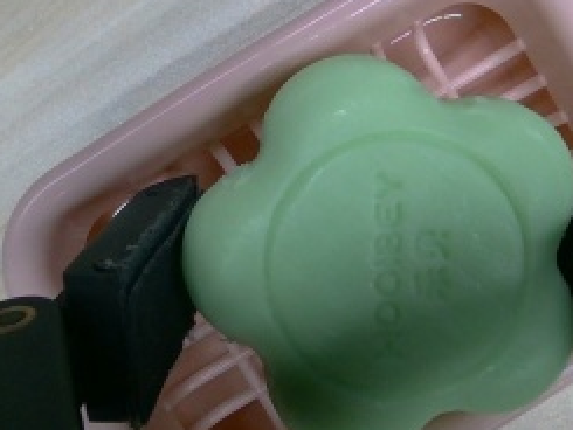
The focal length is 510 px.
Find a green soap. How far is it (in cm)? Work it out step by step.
Location: (373, 241)
Edges: (185, 255), (555, 255)
Span in pixels = 555 − 185 = 370 px
True span ≈ 5.5 cm
Distance from the camera = focal length × true span ÷ span in pixels = 510 × 5.5 ÷ 370 = 7.6 cm
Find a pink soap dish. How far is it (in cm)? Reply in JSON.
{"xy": [447, 1], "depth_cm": 9.9}
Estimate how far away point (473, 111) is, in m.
0.073
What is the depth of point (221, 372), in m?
0.114
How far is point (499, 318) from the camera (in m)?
0.074
